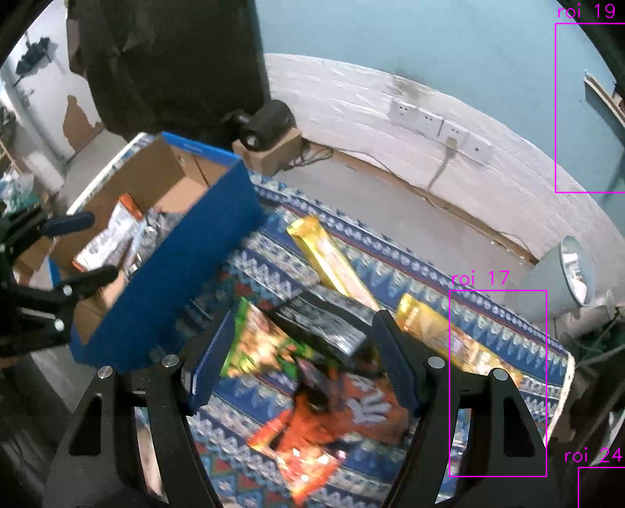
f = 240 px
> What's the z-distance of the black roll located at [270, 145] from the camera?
0.812 m
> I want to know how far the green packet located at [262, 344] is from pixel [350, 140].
0.825 m
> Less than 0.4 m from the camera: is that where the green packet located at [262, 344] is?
yes
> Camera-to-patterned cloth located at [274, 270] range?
0.305 m
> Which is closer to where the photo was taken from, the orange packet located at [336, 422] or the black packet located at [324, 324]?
the orange packet
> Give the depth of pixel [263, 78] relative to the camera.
0.749 m
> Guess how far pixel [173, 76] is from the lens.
0.476 m
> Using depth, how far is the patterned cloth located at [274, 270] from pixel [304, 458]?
0.226 m
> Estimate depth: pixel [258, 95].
0.785 m
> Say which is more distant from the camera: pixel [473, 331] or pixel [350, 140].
pixel [350, 140]
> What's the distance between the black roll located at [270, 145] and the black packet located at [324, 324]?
0.768 m
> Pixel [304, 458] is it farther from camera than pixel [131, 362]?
no
